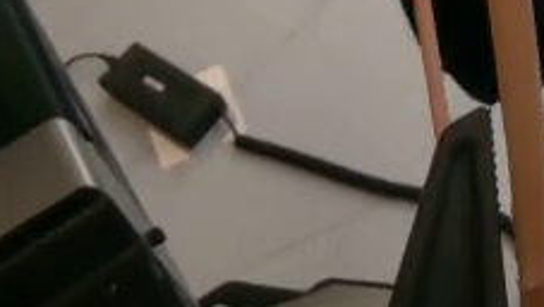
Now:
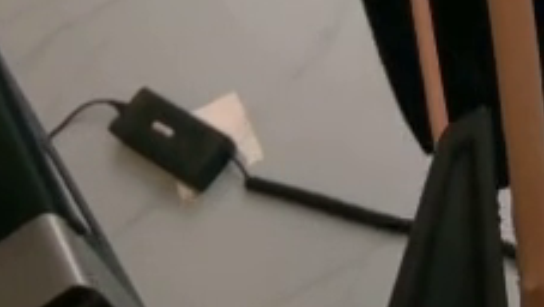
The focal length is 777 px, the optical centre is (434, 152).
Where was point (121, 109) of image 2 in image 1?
[111, 63]
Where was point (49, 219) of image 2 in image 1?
[58, 123]
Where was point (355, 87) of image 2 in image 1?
[348, 51]
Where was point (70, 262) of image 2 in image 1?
[79, 164]
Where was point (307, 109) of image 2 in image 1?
[299, 70]
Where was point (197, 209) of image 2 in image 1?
[186, 165]
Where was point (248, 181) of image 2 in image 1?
[237, 139]
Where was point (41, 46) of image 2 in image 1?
out of view
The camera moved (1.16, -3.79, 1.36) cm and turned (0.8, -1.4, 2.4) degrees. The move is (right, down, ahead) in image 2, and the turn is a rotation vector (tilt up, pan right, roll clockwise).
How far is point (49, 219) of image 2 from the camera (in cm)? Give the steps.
Same point in image 1: (58, 123)
Lens distortion: small
Without the rotation = (58, 123) rotated by (-0.8, 1.4, -2.4) degrees = (81, 149)
Disparity in y = 149 - 219 = -70 px
Pixels from centre = 149 - 152 = -3 px
Depth = (focal length * move down - pixels from centre * move ahead) / disparity = (777 * (-3.79) - (-3) * 1.36) / (-70) = (-2944.83 - (-4.08)) / (-70) = -2940.75 / (-70) = 42.0 cm
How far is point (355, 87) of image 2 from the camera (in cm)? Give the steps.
Same point in image 1: (348, 51)
Lens distortion: small
Without the rotation = (348, 51) rotated by (-0.8, 1.4, -2.4) degrees = (363, 66)
Disparity in y = 66 - 87 = -21 px
Pixels from centre = 66 - 152 = -86 px
Depth = (focal length * move down - pixels from centre * move ahead) / disparity = (777 * (-3.79) - (-86) * 1.36) / (-21) = (-2944.83 - (-116.96)) / (-21) = -2827.87 / (-21) = 134.7 cm
